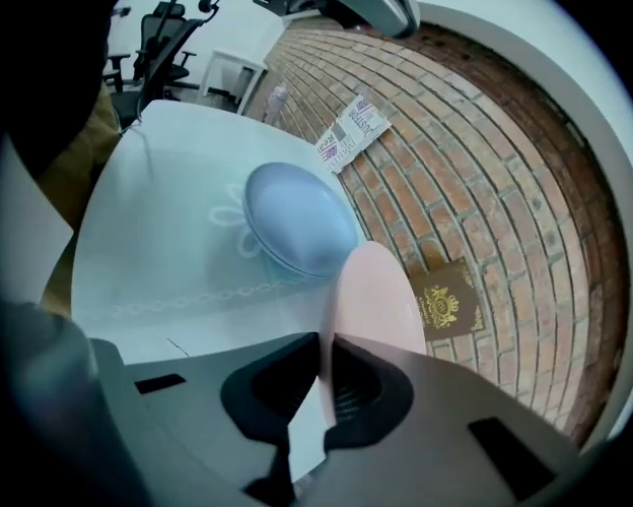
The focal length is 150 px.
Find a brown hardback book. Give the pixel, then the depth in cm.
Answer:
(444, 299), 26.1 cm

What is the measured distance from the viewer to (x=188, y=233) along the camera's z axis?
17.5 cm

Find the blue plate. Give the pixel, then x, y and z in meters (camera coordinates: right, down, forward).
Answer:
(297, 218), at (-0.038, -0.070, 0.305)

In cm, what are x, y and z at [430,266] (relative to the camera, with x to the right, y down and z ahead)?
(29.9, 3.4, 34.5)

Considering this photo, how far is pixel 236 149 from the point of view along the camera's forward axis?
0.285 m

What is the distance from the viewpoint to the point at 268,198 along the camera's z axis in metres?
0.275

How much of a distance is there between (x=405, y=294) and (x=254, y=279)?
21.9 centimetres

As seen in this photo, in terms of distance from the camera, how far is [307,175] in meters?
0.333

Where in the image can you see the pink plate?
(375, 295)

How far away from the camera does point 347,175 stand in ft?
1.679

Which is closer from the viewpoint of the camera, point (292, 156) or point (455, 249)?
point (455, 249)

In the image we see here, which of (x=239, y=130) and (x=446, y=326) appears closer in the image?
(x=446, y=326)

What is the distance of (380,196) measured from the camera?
1.419 ft

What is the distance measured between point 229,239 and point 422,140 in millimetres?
518

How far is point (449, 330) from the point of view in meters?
0.248

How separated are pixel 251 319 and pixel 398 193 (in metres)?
0.461

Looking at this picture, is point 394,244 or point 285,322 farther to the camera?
point 394,244

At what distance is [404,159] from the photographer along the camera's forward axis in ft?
1.189

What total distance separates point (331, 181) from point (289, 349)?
20.17 inches

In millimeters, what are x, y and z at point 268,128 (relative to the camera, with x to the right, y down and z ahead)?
(-153, -392, 397)
